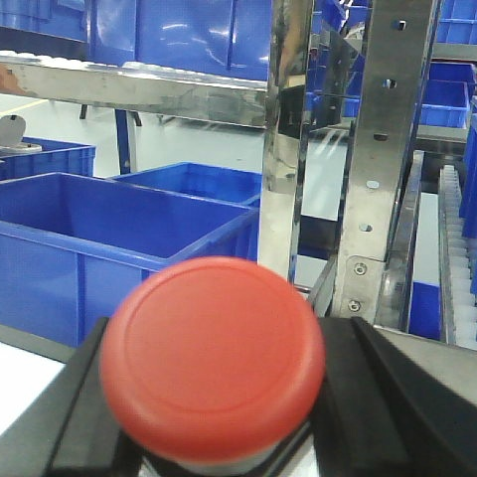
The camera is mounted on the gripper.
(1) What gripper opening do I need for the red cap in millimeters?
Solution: 38
